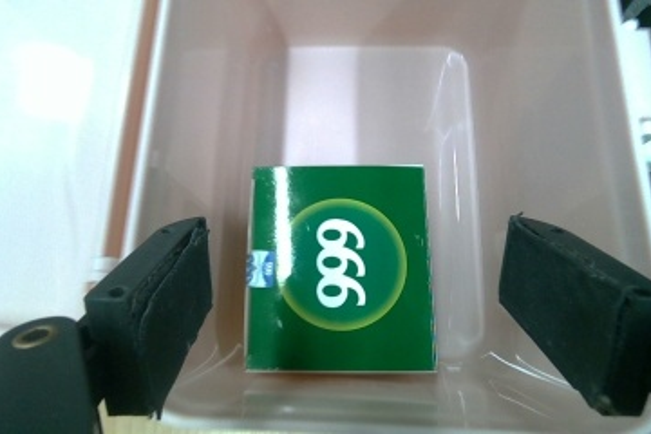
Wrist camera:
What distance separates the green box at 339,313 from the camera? 15.5 cm.
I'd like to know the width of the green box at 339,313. 7.4 cm.
